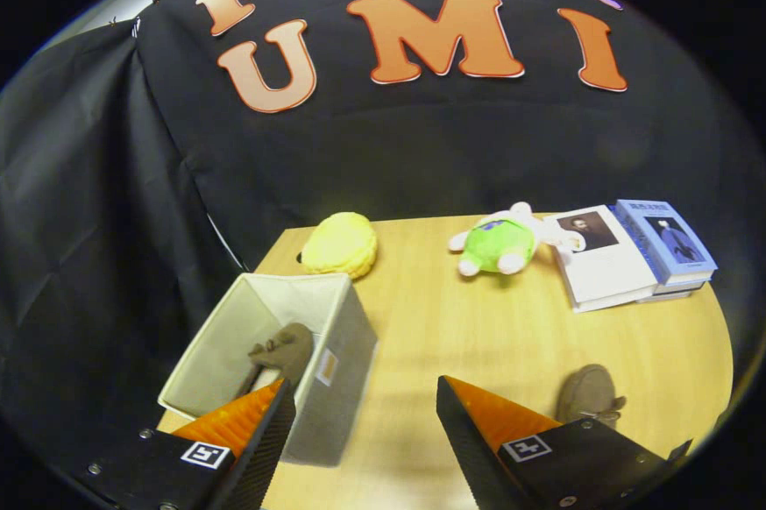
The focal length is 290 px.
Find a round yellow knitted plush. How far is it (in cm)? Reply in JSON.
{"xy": [340, 244], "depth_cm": 54.2}
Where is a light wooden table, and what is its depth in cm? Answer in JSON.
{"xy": [460, 332], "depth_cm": 43.3}
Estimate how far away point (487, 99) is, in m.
0.51
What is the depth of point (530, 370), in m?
0.34
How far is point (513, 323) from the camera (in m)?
0.41
